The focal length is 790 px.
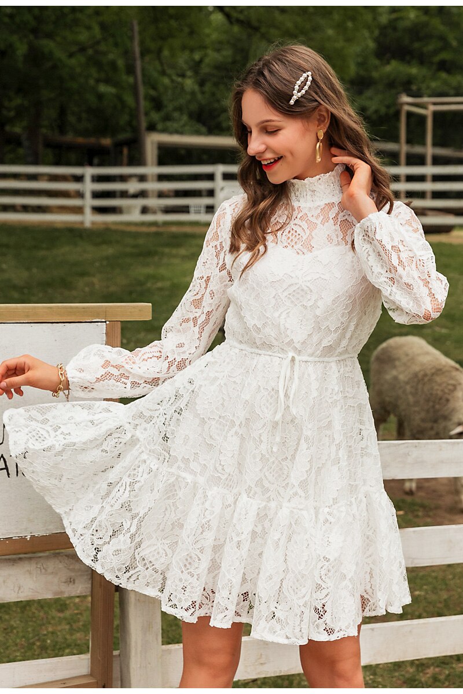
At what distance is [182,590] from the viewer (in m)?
1.96

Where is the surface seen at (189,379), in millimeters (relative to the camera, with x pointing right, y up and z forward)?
(-113, -88, 2131)

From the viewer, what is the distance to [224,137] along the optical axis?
2203cm

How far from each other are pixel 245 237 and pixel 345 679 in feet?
3.75

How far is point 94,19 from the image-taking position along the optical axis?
17.0 metres

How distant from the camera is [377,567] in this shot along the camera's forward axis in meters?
2.01

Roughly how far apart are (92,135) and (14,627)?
2152cm

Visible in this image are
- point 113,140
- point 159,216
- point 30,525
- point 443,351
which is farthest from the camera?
point 113,140

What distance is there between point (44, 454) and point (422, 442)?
1323mm

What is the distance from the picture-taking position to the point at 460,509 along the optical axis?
17.7 ft

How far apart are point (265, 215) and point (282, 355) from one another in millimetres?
374

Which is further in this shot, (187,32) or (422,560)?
(187,32)

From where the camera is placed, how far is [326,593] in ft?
6.21

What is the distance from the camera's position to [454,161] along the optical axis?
2508cm

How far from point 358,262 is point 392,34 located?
30.5 meters

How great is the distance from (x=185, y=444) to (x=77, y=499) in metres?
0.37

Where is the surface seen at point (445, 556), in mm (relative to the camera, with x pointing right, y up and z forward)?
(781, -764, 2881)

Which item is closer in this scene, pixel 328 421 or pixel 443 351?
pixel 328 421

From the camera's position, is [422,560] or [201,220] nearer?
[422,560]

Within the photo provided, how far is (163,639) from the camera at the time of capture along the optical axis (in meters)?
3.88

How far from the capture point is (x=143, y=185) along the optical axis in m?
13.8

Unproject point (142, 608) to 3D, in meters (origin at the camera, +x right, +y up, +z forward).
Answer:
(-0.28, -0.81, 2.46)

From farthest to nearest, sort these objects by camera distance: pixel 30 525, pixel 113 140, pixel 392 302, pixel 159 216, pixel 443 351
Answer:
pixel 113 140
pixel 159 216
pixel 443 351
pixel 30 525
pixel 392 302
